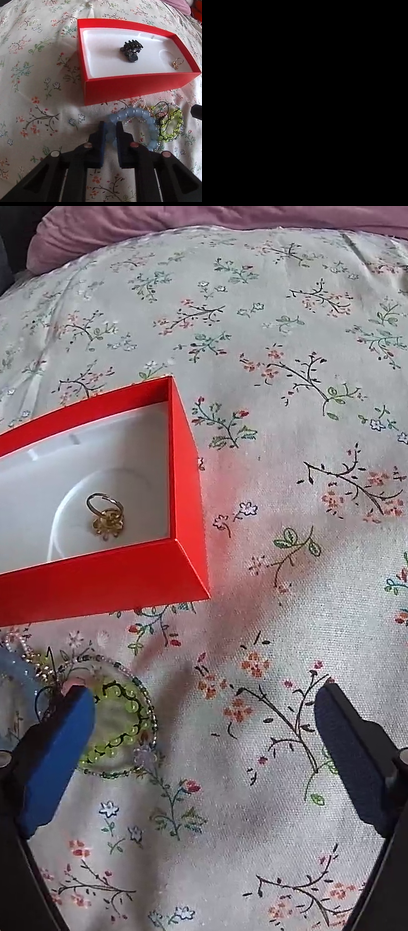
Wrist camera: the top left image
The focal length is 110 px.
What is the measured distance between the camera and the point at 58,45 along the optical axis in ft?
0.462

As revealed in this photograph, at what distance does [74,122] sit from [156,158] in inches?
3.53

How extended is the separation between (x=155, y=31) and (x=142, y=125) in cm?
15.1

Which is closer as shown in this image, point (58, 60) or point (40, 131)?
point (40, 131)

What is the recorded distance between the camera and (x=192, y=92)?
0.510ft

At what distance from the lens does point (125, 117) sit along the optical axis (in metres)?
0.127

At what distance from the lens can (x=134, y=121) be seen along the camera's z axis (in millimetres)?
129

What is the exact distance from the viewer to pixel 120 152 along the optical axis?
2.89 inches

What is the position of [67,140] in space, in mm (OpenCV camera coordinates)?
(-37, 43, 108)

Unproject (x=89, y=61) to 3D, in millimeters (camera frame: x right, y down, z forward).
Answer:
(-12, -39, 100)

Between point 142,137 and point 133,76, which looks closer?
point 133,76

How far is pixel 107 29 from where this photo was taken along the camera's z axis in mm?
118

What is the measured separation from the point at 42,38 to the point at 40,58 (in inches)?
2.03

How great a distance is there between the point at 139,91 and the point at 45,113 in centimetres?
11.3

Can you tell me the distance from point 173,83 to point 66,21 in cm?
22.0

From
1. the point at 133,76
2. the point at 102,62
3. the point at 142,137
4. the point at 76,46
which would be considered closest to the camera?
the point at 133,76

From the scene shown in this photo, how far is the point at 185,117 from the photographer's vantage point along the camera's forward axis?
0.138 meters

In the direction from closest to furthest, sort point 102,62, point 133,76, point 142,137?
point 133,76 → point 102,62 → point 142,137

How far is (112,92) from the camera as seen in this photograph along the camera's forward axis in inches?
4.13

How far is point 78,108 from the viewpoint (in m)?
0.121

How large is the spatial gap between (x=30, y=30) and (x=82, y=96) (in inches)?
7.40

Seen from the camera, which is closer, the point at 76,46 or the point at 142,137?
the point at 142,137

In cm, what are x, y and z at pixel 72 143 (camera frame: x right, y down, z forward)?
(-3.2, 4.7, 10.8)
